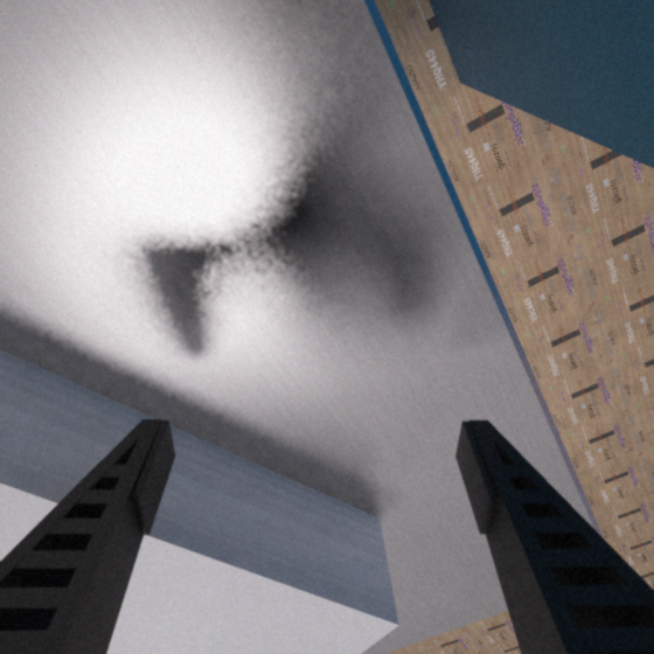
Between point x=438, y=296 and the block at pixel x=209, y=535, how far is it?
(A) 5.8 centimetres
(B) 8.2 centimetres
(C) 4.2 centimetres
Answer:
(B)
Quick one: depth of point x=332, y=282?
(A) 12.6 centimetres
(B) 22.2 centimetres
Answer:
(A)
Relative to the camera, is point x=590, y=392 farther off than point x=254, y=570?
(A) No
(B) Yes
Answer:
(B)
Let me know the depth of the block at pixel x=209, y=535.
(A) 12.7 centimetres
(B) 18.5 centimetres
Answer:
(A)
Please determine whether point x=438, y=296 is closer to the camera than point x=609, y=320.
(A) No
(B) Yes
Answer:
(B)
What's the camera's distance to point x=357, y=414?
(A) 8.0 centimetres
(B) 14.9 centimetres
Answer:
(B)
Give me the depth of point x=355, y=425.
(A) 49.9 centimetres
(B) 27.4 centimetres
(C) 15.1 centimetres
Answer:
(C)
Say how far point x=590, y=392 is from point x=254, y=570.
(A) 188.8 centimetres
(B) 129.4 centimetres
Answer:
(B)
